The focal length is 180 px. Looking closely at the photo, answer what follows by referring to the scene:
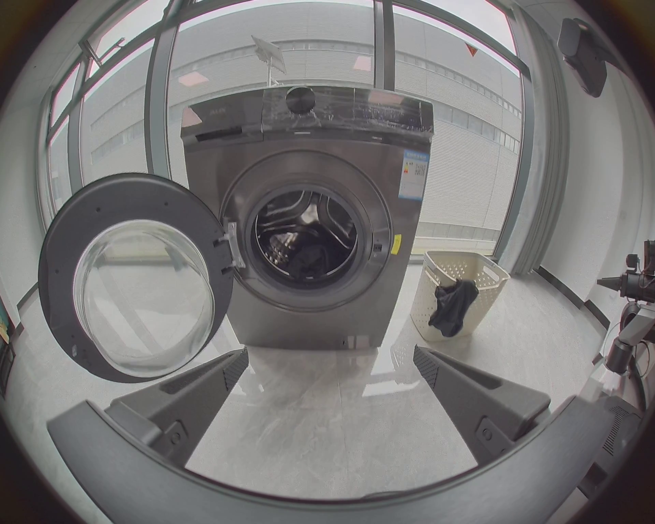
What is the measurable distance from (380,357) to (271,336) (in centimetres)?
44.2

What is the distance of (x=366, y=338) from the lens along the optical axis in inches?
24.91

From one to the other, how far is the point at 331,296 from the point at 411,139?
460 millimetres

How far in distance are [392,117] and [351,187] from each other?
6.95 inches

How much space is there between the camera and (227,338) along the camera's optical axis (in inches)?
27.01

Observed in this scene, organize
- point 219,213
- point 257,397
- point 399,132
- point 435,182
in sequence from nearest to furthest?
point 399,132 → point 219,213 → point 257,397 → point 435,182

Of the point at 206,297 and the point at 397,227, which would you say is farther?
the point at 397,227

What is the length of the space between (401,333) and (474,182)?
1305 mm

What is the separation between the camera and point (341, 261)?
1.875 ft

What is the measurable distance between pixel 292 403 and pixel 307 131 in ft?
2.488

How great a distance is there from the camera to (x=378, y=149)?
0.330 meters

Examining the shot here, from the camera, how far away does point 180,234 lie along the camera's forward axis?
0.293 metres

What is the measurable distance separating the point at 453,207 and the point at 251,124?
144.9 cm

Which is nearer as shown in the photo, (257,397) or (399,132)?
(399,132)

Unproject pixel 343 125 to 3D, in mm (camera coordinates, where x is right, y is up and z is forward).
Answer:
(33, 273, 300)

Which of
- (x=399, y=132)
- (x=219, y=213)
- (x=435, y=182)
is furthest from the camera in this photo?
(x=435, y=182)

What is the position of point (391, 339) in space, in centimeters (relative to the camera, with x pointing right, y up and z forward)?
(28.8, -34.8, 72.5)

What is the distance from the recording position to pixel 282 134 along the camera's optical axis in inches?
12.21

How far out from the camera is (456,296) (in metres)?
0.507

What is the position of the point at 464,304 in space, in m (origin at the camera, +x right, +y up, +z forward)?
(0.479, -0.151, 0.512)

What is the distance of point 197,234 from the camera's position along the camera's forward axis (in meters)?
0.324

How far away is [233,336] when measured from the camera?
696 mm

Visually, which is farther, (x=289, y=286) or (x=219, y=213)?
(x=289, y=286)
